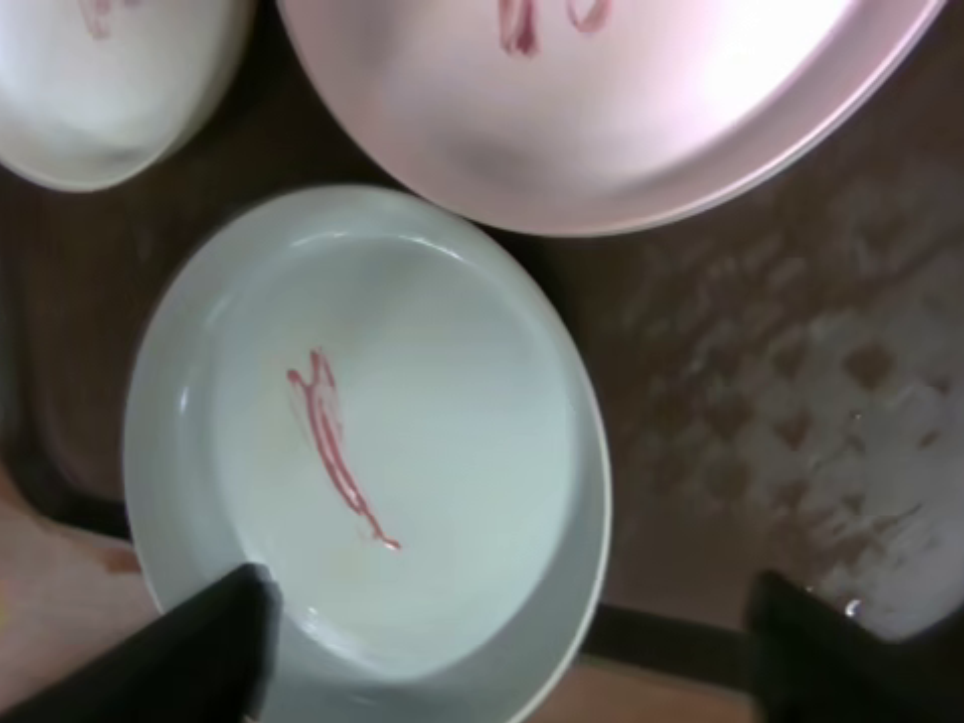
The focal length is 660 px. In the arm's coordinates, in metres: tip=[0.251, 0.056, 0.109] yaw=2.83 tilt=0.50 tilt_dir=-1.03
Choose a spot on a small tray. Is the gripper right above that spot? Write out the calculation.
Small tray: at (826, 333)
Going straight down, the gripper lands at: (648, 438)
Offset right in the image ~ 0.047 m
Offset up in the image ~ 0.033 m
Image right, in the arm's axes = (cos(yaw), sin(yaw)) = (cos(2.83), sin(2.83)) = (-0.952, 0.307)
Image up, in the arm's axes = (-sin(yaw), cos(yaw)) = (-0.307, -0.952)
Move = offset right * image right + offset up * image up = 0.047 * (-0.952, 0.307) + 0.033 * (-0.307, -0.952) = (-0.055, -0.017) m
Goal = tip + move = (0.251, 0.056) + (-0.055, -0.017) = (0.196, 0.039) m
Distance to move = sqrt((-0.055)**2 + (-0.017)**2) = 0.058 m
Lined up (within 0.02 m)? 0.058 >= 0.02, so no
